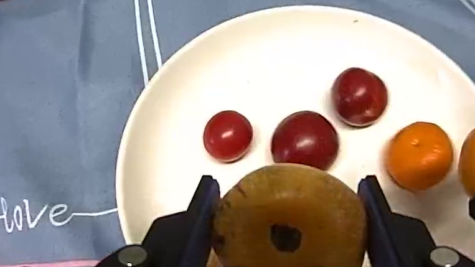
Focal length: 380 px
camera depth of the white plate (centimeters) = 29.4
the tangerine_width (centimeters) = 4.6
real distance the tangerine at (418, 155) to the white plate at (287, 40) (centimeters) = 13.3
